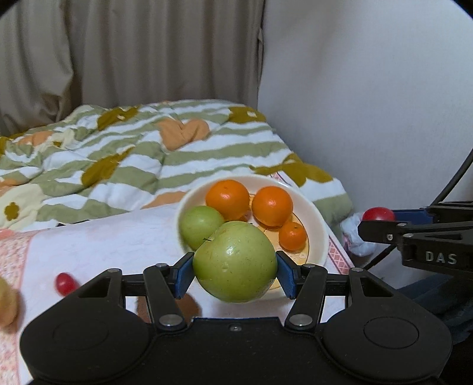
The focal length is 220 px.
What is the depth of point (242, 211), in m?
0.29
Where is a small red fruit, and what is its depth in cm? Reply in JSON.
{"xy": [65, 283], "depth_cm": 19.0}
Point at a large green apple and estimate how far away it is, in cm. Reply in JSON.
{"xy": [235, 261], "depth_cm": 11.6}
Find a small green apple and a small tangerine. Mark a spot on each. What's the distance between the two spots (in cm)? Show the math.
Small green apple: at (199, 227), depth ≈ 24.4 cm
Small tangerine: at (293, 235), depth ≈ 26.8 cm
Difference across the image ≈ 11.2 cm
Depth difference = 26.8 - 24.4 = 2.4 cm
Total distance = √(difference across the image² + depth difference²) = √(11.2² + 2.4²) = 11.5 cm
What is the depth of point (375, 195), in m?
0.66
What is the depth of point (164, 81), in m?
1.11
